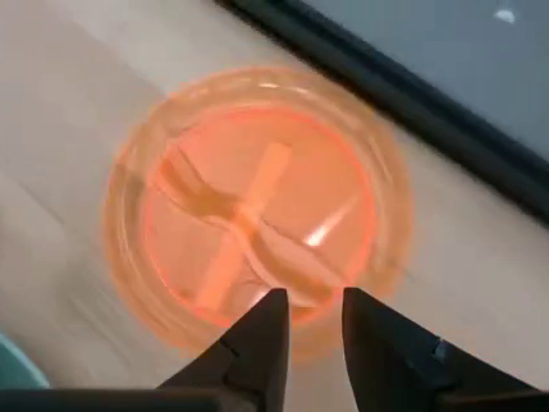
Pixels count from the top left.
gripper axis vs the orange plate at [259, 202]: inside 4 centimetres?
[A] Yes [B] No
[A]
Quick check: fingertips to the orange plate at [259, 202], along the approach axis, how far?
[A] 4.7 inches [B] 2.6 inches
[A]
